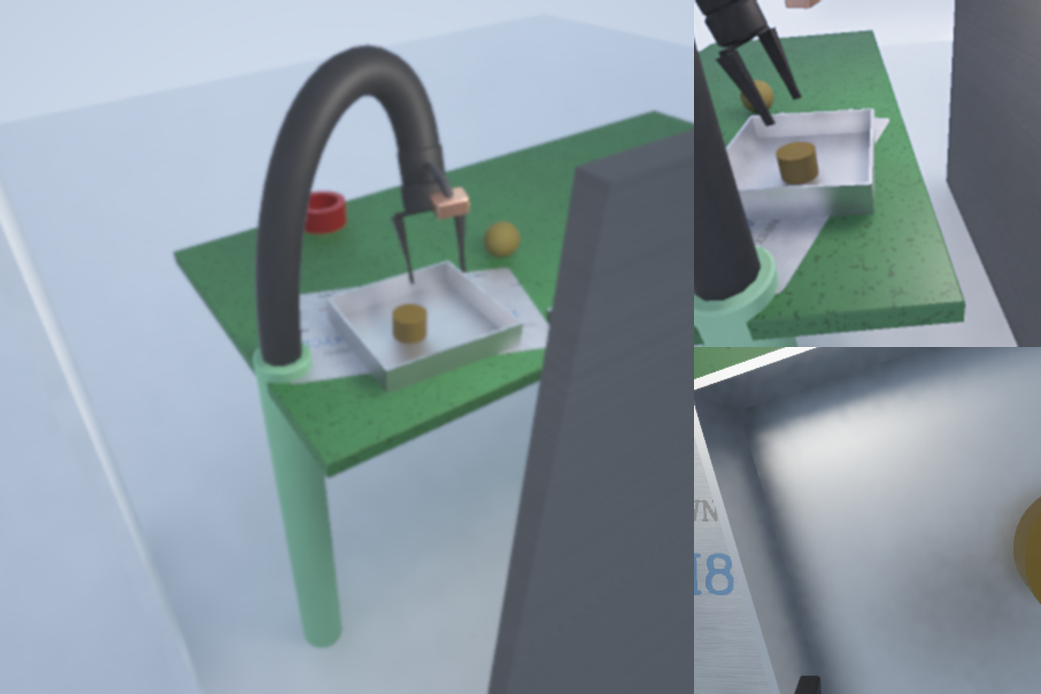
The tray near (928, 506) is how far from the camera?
21.6 centimeters
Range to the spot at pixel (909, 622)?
22.0 centimeters
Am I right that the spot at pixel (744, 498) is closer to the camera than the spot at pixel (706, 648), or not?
Yes
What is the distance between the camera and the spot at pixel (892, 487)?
21.9 centimeters
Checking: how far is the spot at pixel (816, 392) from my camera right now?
22.4 centimeters
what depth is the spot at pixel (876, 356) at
20.8 centimeters
